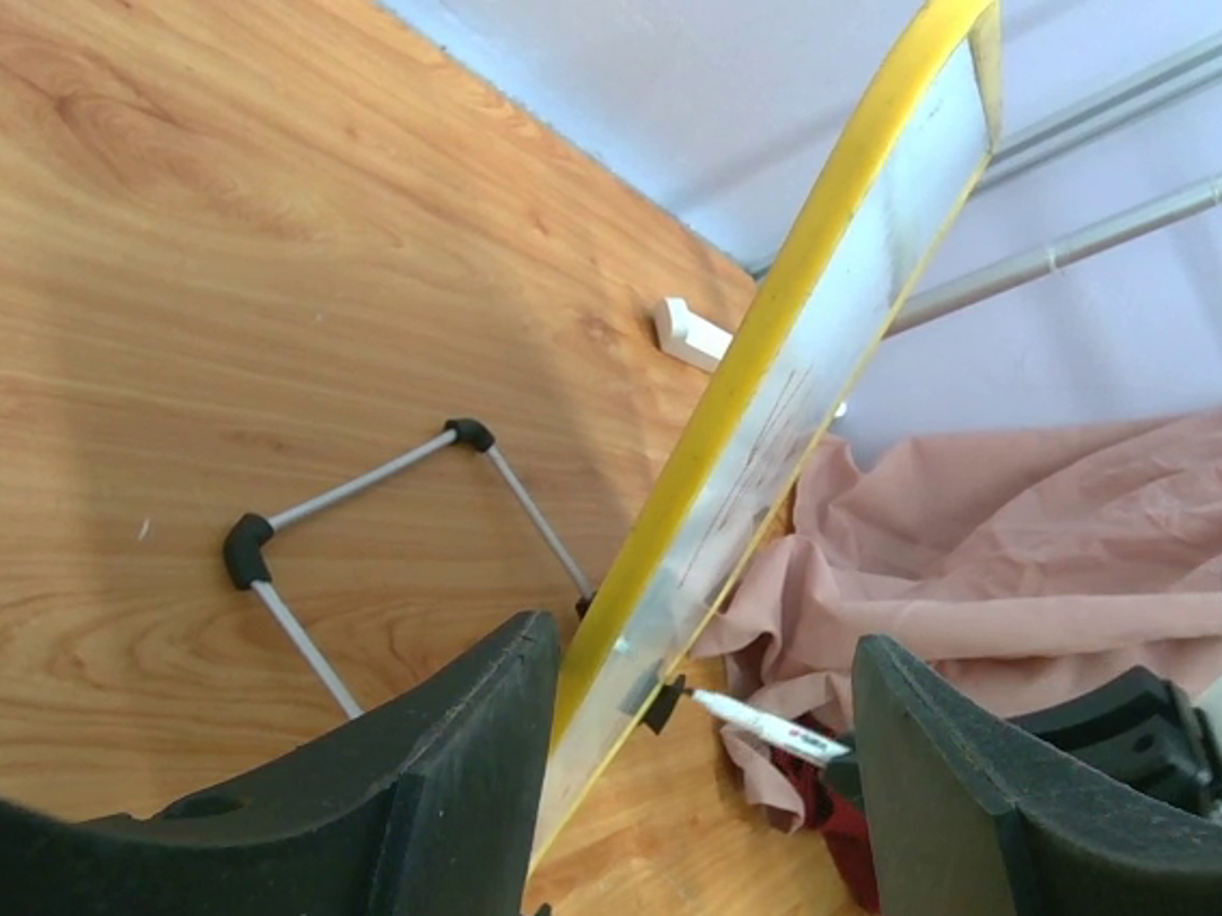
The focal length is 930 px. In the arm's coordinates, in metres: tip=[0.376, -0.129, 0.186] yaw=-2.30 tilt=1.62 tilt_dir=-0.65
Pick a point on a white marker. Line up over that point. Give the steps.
White marker: at (768, 727)
Spot straight below the gripper: (87, 885)
Error right in the image ≈ 0.167 m
Error up in the image ≈ 0.106 m
Image right, in the arm's axes = (cos(yaw), sin(yaw)) = (cos(-2.30), sin(-2.30)) = (-0.666, -0.746)
Image up, in the arm's axes = (-sin(yaw), cos(yaw)) = (0.746, -0.666)
Move = error right × image right + error up × image up = 0.167 × (-0.666, -0.746) + 0.106 × (0.746, -0.666) = (-0.032, -0.195) m
Target = tip + move = (0.376, -0.129) + (-0.032, -0.195) = (0.344, -0.324) m
Distance to move = √((-0.032)² + (-0.195)²) = 0.198 m
Already lined up (within 0.02 m)? 0.198 ≥ 0.02, so no
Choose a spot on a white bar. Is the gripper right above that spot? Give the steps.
White bar: at (261, 587)
Spot straight below the gripper: (87, 885)
Error right in the image ≈ 0.005 m
Error up in the image ≈ 0.095 m
Image right, in the arm's axes = (cos(yaw), sin(yaw)) = (cos(-2.30), sin(-2.30)) = (-0.666, -0.746)
Image up, in the arm's axes = (-sin(yaw), cos(yaw)) = (0.746, -0.666)
Move = error right × image right + error up × image up = 0.005 × (-0.666, -0.746) + 0.095 × (0.746, -0.666) = (0.068, -0.067) m
Target = tip + move = (0.376, -0.129) + (0.068, -0.067) = (0.444, -0.196) m
Distance to move = √(0.068² + (-0.067)²) = 0.095 m
Lined up (within 0.02 m)? 0.095 ≥ 0.02, so no
